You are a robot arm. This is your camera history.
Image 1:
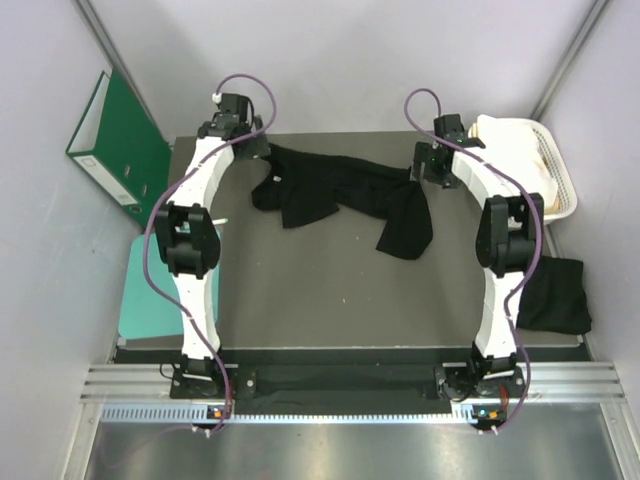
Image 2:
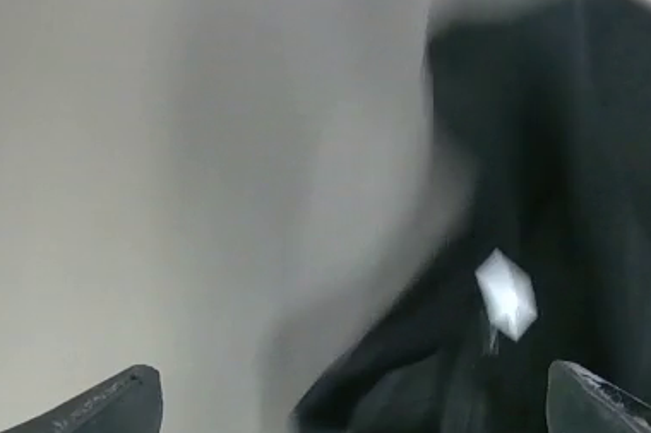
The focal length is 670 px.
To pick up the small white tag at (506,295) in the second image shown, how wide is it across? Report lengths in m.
approximately 0.031 meters
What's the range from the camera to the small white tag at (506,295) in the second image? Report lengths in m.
approximately 0.275 meters
